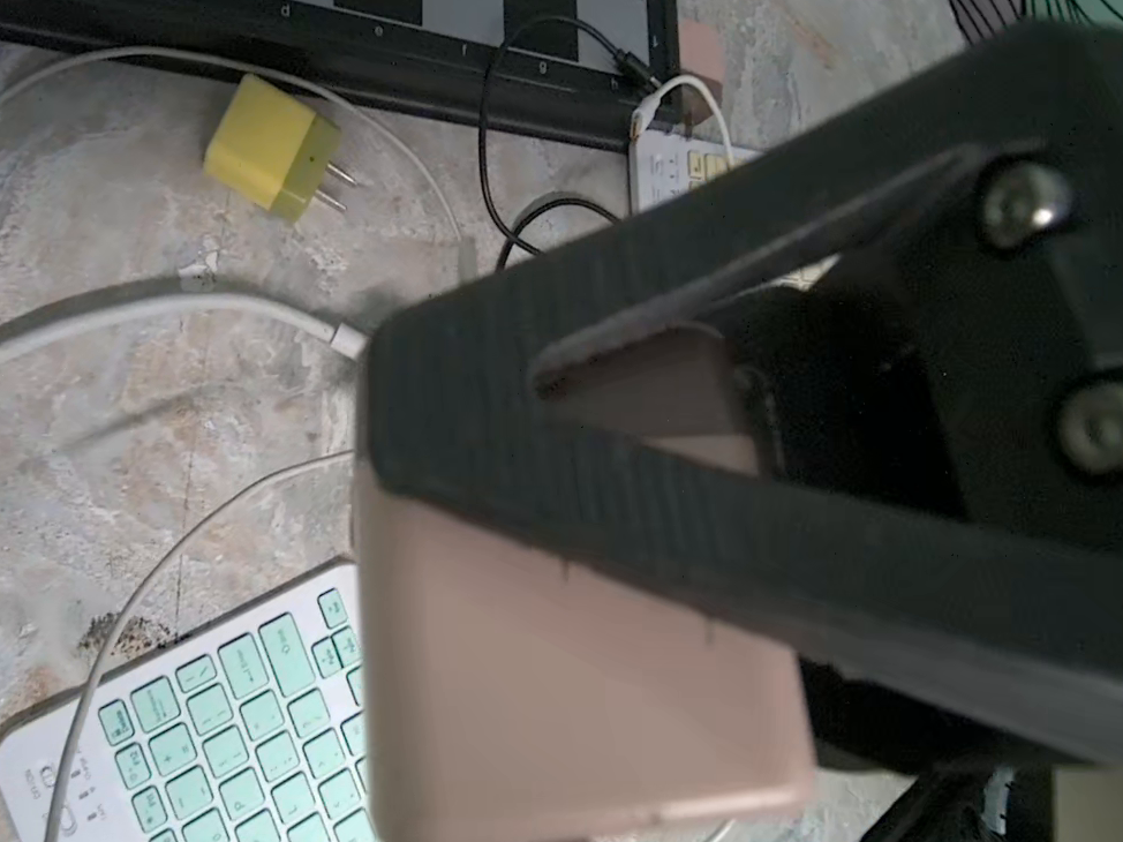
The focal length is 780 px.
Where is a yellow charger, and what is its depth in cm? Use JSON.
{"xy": [268, 156], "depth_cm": 32.1}
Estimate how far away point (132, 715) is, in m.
0.296
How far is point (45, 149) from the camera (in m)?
0.314
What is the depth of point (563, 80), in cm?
36.8
